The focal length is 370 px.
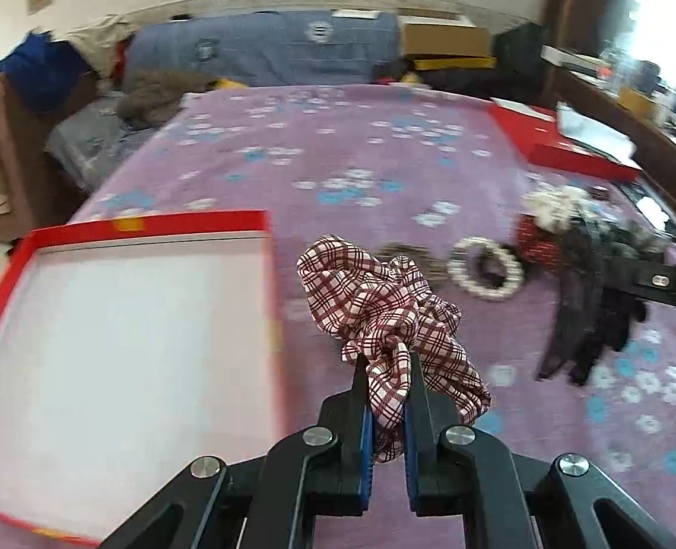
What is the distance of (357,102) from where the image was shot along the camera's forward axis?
2.061 ft

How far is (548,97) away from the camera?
3.851ft

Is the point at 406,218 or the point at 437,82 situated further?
the point at 437,82

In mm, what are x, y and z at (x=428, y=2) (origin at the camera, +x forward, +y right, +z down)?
(1422, 404, -1371)

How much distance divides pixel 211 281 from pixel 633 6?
1502 mm

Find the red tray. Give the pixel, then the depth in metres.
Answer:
[113,348], 0.227 metres

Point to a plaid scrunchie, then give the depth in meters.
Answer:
(392, 313), 0.126 meters

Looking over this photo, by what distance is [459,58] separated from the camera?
1175 mm

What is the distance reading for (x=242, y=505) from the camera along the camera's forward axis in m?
0.068

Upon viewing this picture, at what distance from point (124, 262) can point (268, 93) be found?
502 millimetres

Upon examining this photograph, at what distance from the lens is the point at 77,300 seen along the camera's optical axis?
253 mm

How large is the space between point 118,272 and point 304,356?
184 mm

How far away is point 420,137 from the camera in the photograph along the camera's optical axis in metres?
0.520

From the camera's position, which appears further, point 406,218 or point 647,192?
point 647,192

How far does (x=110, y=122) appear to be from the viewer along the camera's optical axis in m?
1.372

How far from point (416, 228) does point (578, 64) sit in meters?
1.133

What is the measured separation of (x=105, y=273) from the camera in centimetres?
27.8

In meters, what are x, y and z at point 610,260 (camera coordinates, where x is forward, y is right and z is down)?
(0.154, 0.143, -0.007)

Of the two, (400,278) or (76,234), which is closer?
(400,278)
